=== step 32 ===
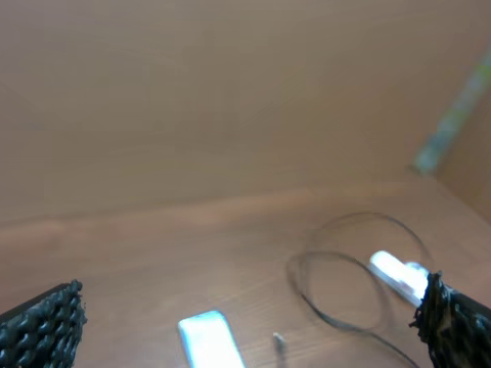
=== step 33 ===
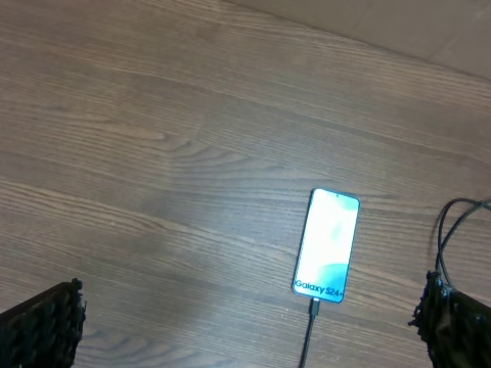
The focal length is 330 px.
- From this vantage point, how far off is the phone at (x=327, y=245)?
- 49 centimeters.
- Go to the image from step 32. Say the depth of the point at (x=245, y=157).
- 80 centimeters.
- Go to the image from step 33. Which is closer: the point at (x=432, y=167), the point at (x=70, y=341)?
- The point at (x=70, y=341).
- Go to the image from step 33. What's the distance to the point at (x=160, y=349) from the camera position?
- 44 centimeters.
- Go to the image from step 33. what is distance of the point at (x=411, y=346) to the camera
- 49 centimeters.
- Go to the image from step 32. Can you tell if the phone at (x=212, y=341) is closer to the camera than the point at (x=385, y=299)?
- Yes.
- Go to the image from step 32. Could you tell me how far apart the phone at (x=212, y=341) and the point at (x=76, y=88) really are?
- 49 centimeters.
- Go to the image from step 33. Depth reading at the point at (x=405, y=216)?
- 52 centimeters.
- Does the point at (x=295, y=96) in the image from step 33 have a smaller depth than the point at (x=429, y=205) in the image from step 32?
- Yes.
